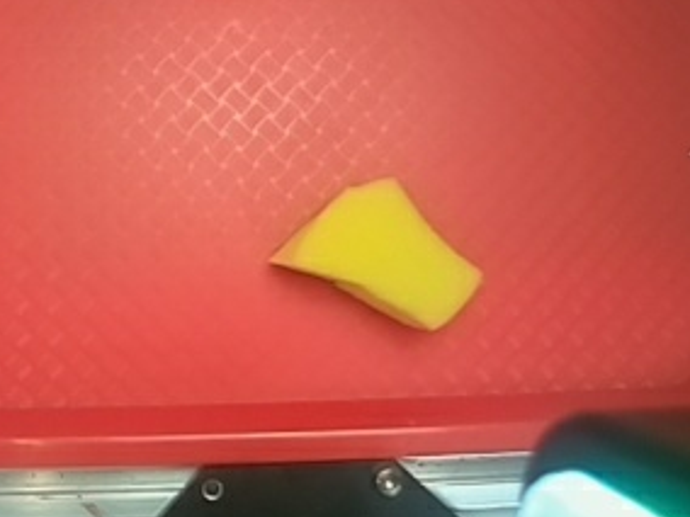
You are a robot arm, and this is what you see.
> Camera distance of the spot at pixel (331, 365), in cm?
29.0 centimeters
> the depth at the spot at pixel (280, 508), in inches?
10.6 inches
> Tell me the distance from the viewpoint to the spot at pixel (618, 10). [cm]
31.4 centimeters
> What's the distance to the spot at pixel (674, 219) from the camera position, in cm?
31.3 centimeters
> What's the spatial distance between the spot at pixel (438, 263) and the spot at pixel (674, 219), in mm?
96 millimeters
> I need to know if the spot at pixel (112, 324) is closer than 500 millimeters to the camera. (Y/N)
Y
